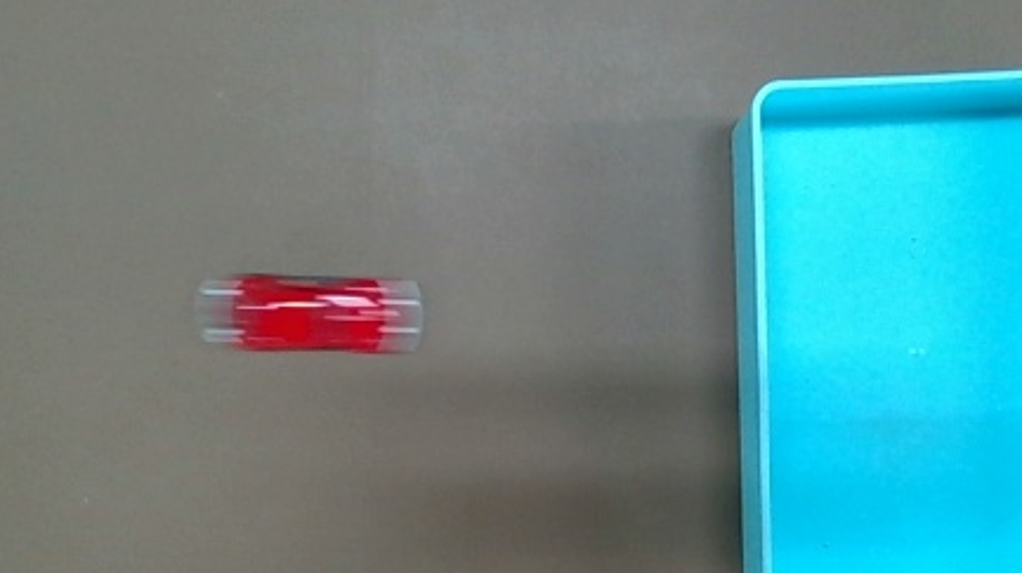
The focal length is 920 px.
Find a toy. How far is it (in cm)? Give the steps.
Location: (310, 317)
Edge pixels: (201, 313), (421, 313)
Apparent size = 421 - 201 = 220 px
Real size ≈ 13.6 cm
Distance from the camera = focal length * real size / apparent size = 920 * 13.6 / 220 = 56.9 cm
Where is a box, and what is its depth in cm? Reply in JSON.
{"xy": [978, 83], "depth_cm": 46.7}
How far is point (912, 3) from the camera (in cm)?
54.3
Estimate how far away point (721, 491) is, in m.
0.581
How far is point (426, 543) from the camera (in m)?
0.585
